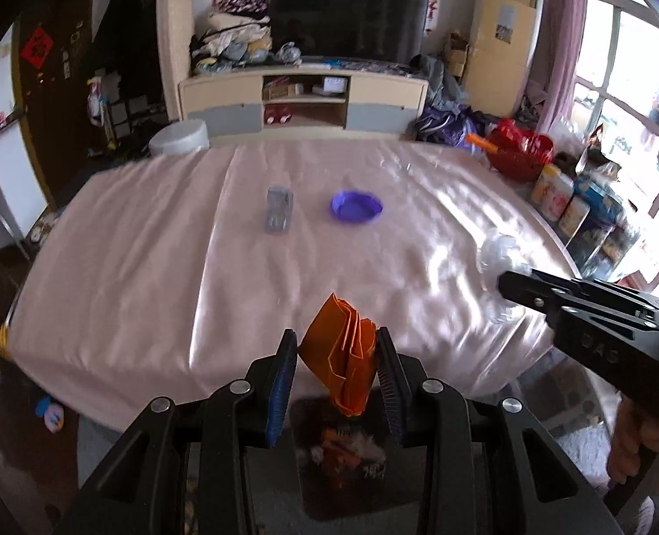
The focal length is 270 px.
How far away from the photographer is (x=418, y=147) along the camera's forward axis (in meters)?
0.600

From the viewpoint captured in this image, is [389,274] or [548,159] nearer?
[389,274]

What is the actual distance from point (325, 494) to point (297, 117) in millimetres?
1819

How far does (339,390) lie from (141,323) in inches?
10.11

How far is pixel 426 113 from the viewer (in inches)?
56.62

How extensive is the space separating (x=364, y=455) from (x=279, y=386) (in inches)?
20.14

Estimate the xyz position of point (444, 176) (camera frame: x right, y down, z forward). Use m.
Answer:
(0.240, -0.191, 0.507)

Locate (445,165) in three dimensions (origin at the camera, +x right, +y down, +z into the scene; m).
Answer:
(0.262, -0.234, 0.545)

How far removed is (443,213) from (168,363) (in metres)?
0.434

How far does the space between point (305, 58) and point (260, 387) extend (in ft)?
6.334

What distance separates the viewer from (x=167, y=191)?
1.366ft

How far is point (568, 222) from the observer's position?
0.421 m

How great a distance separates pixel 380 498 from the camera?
384 millimetres

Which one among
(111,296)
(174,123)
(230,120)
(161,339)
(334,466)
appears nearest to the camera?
(161,339)

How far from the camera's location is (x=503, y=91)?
129.9cm

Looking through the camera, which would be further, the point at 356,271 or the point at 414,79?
the point at 414,79

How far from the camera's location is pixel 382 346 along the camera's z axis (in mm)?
100

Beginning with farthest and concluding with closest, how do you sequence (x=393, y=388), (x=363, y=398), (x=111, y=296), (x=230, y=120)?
(x=230, y=120), (x=111, y=296), (x=363, y=398), (x=393, y=388)

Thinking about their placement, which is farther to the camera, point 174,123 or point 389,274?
point 174,123

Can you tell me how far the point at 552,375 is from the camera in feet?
1.885

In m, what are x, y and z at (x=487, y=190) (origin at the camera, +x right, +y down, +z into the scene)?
(0.332, -0.163, 0.486)

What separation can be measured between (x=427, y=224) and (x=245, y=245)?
10.39 inches

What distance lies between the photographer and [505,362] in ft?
1.194
